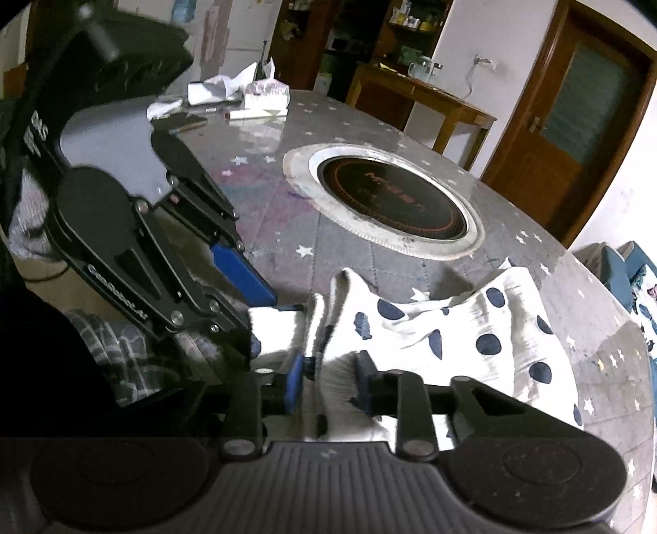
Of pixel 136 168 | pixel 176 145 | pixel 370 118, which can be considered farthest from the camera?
pixel 370 118

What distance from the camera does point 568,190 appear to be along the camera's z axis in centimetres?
171.0

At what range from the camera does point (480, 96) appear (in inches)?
69.74

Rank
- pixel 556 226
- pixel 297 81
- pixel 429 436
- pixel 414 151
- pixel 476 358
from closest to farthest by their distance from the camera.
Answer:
pixel 429 436 < pixel 476 358 < pixel 414 151 < pixel 556 226 < pixel 297 81

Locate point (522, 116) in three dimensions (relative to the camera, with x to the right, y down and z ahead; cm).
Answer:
(139.0, -120.7, 161.4)

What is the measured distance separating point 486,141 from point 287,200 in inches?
87.95

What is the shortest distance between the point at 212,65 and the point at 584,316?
11.848ft

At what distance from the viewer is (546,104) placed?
155.3 centimetres

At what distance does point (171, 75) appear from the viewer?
0.388ft

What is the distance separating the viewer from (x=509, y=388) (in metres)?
0.190

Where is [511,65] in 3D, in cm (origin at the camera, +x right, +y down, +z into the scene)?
(132.5, -157.9, 147.6)

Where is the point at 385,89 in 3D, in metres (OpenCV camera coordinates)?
(0.518, -1.776, 2.340)

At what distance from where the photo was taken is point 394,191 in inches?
17.15

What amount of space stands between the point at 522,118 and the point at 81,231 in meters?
2.439

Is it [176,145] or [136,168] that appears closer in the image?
[136,168]

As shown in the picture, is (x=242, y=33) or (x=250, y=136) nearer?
(x=250, y=136)

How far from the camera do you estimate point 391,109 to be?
2378mm

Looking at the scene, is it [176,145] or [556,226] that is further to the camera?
[556,226]

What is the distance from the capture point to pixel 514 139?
1757 mm

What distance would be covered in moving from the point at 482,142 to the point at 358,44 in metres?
2.293

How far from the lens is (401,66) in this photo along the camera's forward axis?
6.856ft

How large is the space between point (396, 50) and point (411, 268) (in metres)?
2.942

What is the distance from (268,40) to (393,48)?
5.220 ft
